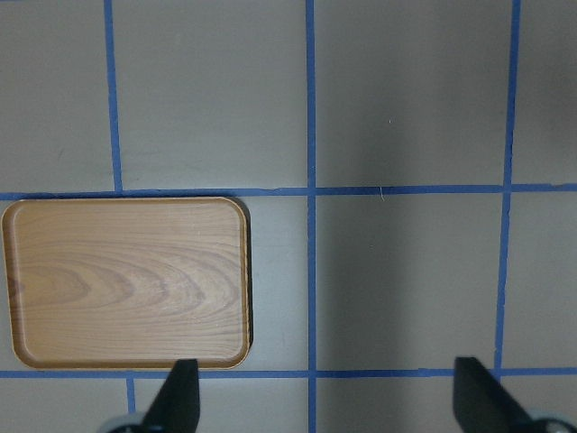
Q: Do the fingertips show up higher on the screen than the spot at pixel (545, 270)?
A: no
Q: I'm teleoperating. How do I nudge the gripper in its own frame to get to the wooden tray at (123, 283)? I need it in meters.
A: 0.230 left, then 0.067 down, then 0.374 forward
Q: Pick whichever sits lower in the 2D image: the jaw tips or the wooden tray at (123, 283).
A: the jaw tips
